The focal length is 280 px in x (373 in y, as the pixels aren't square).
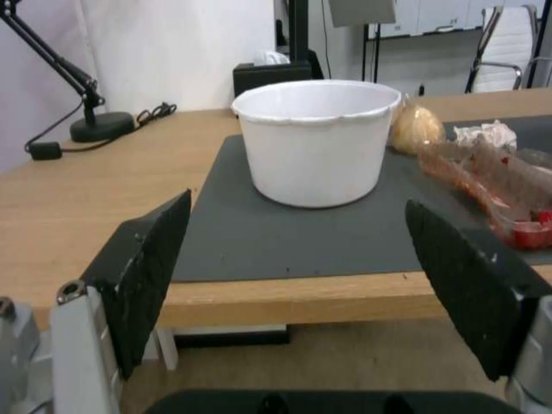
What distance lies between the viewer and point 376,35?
2.013 metres

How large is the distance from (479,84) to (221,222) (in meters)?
2.481

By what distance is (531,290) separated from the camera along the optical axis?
0.242 ft

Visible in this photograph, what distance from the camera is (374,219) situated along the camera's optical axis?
1.114ft

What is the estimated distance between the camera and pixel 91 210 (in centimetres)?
41.2

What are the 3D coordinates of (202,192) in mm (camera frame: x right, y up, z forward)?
(-111, 17, 426)

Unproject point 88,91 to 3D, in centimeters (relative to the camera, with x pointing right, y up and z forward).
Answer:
(-46.6, 21.7, 69.3)

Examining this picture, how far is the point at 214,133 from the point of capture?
670 mm

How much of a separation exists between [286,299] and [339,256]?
72 millimetres

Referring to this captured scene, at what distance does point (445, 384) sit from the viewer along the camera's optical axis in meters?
1.028

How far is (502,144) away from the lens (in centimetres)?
45.0

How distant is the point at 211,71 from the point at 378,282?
74.5 centimetres

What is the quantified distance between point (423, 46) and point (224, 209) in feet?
10.336

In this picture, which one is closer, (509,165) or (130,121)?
(509,165)

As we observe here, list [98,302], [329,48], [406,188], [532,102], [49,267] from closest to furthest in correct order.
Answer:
[98,302] → [49,267] → [406,188] → [532,102] → [329,48]

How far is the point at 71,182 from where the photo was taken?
0.495 m

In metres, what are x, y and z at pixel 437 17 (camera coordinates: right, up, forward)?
(1.503, 1.317, 2.569)

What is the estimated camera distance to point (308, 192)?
35.7 centimetres

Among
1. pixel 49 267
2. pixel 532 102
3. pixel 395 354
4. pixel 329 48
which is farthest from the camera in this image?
pixel 329 48

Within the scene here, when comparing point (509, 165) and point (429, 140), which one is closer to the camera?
point (509, 165)

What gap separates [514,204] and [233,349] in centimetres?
108.8

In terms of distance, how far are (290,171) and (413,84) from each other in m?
3.114
